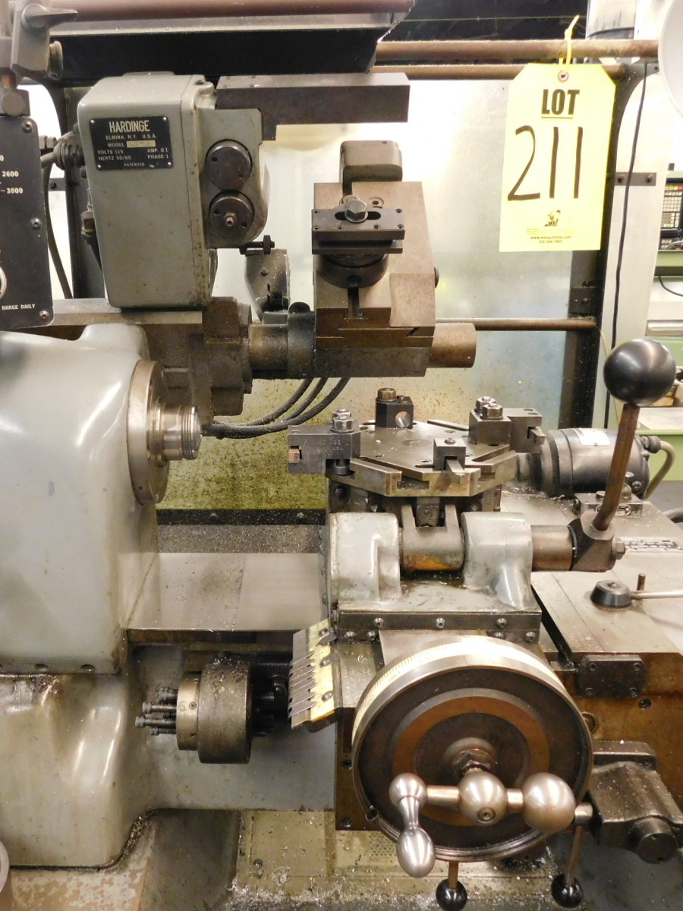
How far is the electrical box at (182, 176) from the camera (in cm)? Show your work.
Edge pixels: (171, 73), (171, 307)
Real size ≈ 27.8 cm
Apparent size = 307 − 73 = 234 px
Focal length ≈ 810 px
Distance = focal length × real size / apparent size = 810 × 27.8 / 234 = 96.2 cm
